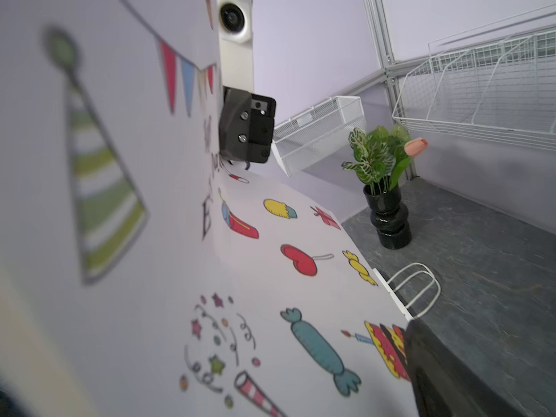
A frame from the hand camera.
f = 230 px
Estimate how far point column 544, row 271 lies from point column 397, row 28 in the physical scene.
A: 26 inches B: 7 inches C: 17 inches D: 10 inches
A
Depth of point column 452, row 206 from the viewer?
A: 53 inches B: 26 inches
B
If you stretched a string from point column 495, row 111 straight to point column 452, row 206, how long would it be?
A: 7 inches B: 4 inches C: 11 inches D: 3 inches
C
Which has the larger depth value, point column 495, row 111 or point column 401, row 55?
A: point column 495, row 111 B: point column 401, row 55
B
